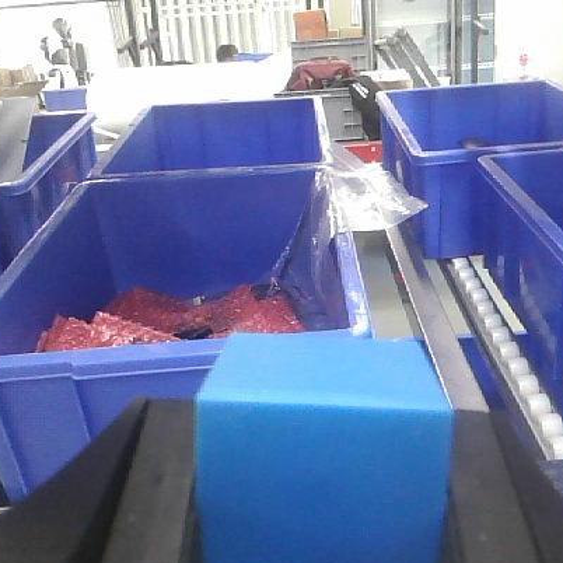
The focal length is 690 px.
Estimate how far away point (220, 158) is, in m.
1.37
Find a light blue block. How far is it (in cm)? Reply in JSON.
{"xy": [322, 504], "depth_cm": 9.5}
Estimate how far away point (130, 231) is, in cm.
96.7
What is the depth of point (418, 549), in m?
0.10
